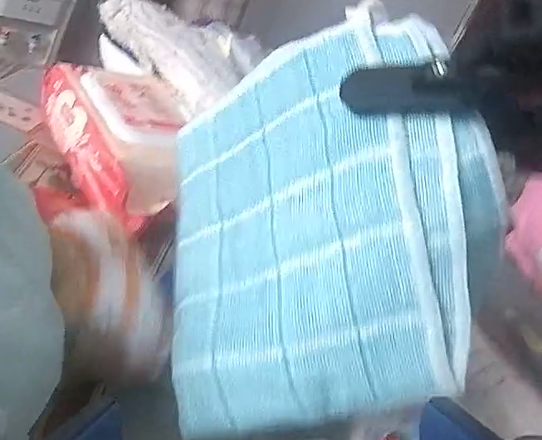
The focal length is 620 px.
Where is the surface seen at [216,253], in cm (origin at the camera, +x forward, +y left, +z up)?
(27.1, 2.4, -1.5)

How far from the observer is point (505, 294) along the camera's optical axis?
0.51 meters

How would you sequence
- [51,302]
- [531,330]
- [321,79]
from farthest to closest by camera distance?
[531,330]
[321,79]
[51,302]

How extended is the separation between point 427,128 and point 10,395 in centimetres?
17.2

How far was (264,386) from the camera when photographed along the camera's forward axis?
0.23 m

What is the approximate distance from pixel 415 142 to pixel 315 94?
0.05 metres

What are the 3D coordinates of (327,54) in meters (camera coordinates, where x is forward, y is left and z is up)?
(0.254, -0.024, 0.070)

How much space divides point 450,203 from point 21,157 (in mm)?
314

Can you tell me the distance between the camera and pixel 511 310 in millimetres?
462

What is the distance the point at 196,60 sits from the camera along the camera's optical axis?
0.54m

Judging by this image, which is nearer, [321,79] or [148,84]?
[321,79]

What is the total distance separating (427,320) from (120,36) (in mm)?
495

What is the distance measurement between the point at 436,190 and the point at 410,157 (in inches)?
0.63

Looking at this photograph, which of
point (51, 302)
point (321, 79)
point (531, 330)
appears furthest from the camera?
point (531, 330)

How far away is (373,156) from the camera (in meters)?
0.23

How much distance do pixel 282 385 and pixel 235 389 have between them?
0.072ft

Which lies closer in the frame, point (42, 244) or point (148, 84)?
point (42, 244)

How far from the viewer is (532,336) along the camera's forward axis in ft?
1.48

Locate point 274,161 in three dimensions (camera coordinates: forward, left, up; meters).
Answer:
(0.261, -0.001, 0.025)

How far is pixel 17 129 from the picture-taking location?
448 millimetres

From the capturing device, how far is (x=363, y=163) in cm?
23.2

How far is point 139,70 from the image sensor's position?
22.23 inches
